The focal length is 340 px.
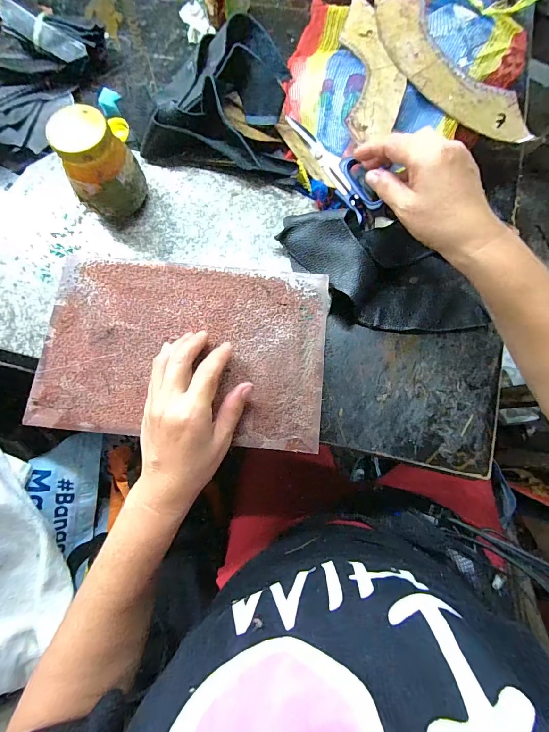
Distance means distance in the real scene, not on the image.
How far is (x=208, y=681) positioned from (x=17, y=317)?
1.249ft

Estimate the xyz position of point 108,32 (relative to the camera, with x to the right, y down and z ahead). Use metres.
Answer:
(-0.234, -0.470, 0.473)

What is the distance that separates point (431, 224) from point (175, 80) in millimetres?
419

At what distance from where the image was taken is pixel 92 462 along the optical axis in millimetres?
535

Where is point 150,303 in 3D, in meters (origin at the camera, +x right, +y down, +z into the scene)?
(-0.128, -0.064, 0.345)

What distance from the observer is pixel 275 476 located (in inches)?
22.45

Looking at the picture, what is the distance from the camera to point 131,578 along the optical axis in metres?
0.271

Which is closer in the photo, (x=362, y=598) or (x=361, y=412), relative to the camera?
(x=362, y=598)

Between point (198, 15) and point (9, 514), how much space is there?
2.373 ft

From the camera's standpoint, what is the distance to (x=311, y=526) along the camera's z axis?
43.7 cm

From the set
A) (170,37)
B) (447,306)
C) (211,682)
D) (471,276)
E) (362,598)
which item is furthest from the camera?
(170,37)

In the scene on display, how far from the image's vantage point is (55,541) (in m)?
0.523

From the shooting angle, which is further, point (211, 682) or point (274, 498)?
point (274, 498)

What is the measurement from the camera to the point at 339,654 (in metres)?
0.217

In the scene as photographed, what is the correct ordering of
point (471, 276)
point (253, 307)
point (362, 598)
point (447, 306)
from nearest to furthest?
point (362, 598)
point (471, 276)
point (253, 307)
point (447, 306)

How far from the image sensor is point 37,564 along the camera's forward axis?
19.81 inches

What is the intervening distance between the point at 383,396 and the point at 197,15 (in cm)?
55.3

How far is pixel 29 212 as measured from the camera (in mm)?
398

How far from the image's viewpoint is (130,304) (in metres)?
0.344

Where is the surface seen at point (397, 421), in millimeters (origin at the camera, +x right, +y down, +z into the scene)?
(129, 59, 352)

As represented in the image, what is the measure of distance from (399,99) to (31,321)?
1.563ft

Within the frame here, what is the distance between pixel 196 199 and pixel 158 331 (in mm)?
174

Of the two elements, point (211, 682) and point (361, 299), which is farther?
point (361, 299)
